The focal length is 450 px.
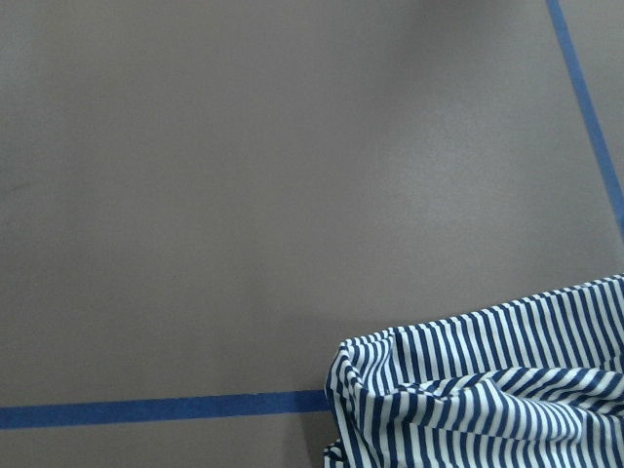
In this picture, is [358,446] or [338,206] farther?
[338,206]

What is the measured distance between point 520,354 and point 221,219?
0.175 m

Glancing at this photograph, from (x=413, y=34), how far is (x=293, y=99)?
10.0 cm

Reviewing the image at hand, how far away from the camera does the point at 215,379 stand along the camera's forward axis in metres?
0.227

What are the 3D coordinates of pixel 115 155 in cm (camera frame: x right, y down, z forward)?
(-11.5, -4.7, 26.6)

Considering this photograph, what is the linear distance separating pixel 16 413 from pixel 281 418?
0.416ft

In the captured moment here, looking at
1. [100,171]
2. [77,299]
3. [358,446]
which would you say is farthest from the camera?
[100,171]

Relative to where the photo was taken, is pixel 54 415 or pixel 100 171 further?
pixel 100 171

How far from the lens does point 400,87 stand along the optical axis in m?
0.295

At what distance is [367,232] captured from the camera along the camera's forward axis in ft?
0.851

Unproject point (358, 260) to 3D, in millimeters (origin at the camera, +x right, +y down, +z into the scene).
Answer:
(26, 14, 253)

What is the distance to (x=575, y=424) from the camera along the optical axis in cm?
22.1

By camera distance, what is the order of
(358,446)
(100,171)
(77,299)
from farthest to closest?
(100,171) → (77,299) → (358,446)

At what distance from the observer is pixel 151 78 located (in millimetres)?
285

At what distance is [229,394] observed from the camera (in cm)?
22.5

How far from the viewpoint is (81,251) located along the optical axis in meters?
0.245

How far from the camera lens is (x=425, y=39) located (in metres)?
0.310

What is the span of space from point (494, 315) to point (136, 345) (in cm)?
18.8

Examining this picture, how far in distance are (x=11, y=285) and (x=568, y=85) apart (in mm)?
361

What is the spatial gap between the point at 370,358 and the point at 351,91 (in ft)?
0.551

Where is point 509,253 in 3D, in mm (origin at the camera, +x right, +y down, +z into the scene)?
(113, 10, 260)

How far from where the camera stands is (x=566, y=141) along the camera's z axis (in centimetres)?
28.9
